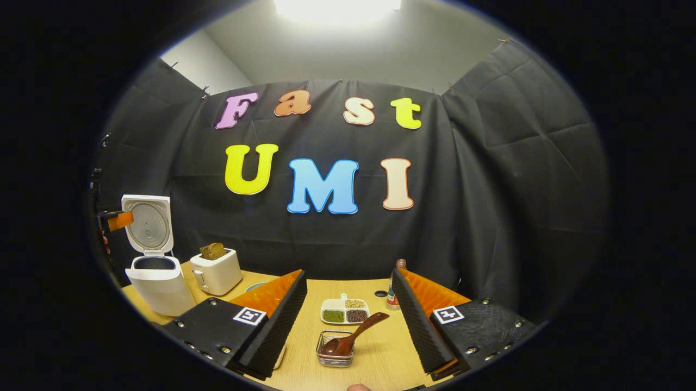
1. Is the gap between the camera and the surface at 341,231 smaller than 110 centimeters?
yes
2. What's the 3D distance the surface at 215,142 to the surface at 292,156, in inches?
Around 22.1 inches, point to point.
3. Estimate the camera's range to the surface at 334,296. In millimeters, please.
That's 571 millimeters.
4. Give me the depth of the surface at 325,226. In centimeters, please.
Looks like 83.9 centimeters.
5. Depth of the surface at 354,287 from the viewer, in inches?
Somewhere near 25.6 inches.
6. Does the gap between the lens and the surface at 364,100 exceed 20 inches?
yes
